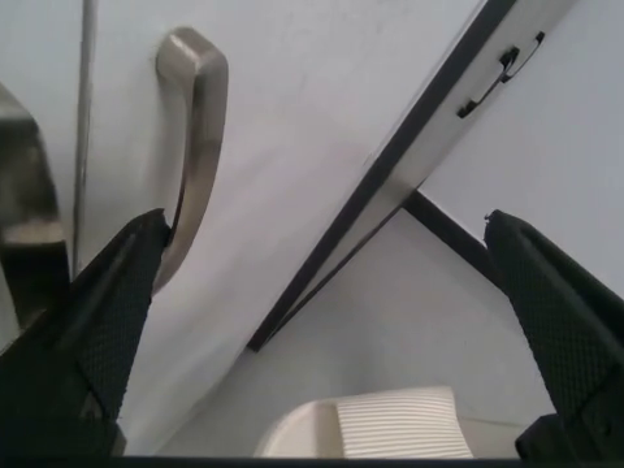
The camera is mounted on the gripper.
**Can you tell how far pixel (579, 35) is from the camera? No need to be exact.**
about 90 cm

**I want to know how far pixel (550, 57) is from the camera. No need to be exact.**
about 95 cm

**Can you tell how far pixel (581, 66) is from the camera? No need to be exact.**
about 94 cm

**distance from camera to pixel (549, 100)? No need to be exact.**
about 99 cm

